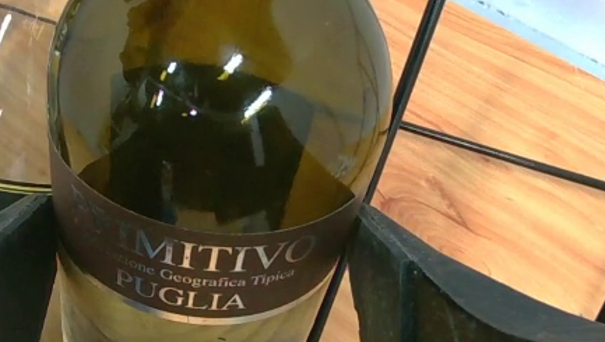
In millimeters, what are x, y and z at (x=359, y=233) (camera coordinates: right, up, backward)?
(12, -14, -134)

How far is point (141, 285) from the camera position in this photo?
0.12 m

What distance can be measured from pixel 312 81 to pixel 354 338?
214 millimetres

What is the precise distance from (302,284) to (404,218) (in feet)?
0.68

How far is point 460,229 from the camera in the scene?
327 millimetres

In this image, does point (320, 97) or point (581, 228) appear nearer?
point (320, 97)

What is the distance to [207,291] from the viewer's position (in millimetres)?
116

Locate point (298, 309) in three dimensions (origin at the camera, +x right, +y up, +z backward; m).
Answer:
(-0.001, -0.030, -0.133)

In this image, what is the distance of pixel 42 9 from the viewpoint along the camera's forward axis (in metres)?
0.18

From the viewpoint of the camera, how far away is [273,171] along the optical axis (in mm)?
104

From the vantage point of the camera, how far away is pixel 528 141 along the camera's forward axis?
0.36 m

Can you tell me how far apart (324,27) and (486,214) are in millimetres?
253

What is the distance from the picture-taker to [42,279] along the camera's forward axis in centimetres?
12.9

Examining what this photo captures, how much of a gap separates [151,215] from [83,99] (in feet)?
0.08

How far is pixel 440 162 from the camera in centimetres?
34.5

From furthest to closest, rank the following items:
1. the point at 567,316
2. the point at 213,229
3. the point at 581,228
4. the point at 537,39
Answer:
the point at 537,39
the point at 581,228
the point at 213,229
the point at 567,316

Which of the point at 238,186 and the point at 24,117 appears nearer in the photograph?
the point at 238,186

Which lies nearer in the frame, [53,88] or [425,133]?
[53,88]

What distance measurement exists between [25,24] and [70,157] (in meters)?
0.09

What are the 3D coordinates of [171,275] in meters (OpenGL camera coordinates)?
(-0.025, -0.020, -0.113)

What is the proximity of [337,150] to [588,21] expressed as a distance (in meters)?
0.35

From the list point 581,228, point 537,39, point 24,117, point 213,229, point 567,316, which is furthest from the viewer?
point 537,39

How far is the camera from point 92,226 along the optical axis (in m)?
0.11
